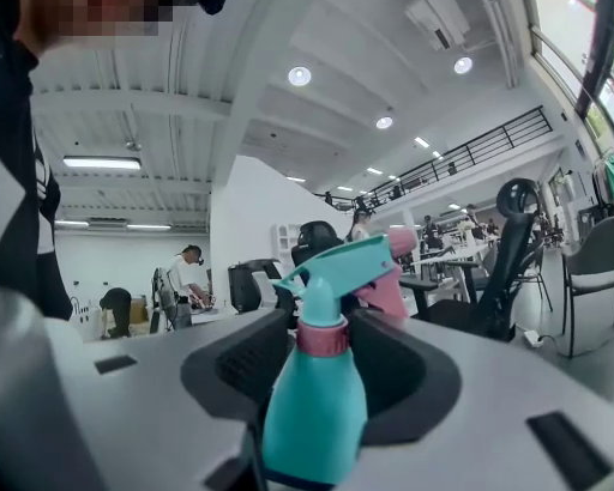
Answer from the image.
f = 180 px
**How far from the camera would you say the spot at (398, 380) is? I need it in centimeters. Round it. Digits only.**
6

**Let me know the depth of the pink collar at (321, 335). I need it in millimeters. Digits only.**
90

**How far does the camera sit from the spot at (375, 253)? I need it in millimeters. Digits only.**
109

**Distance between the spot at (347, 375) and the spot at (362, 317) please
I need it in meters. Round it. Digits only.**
0.04

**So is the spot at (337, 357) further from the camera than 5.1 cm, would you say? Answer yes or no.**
Yes.

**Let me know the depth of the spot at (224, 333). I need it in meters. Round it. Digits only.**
0.07

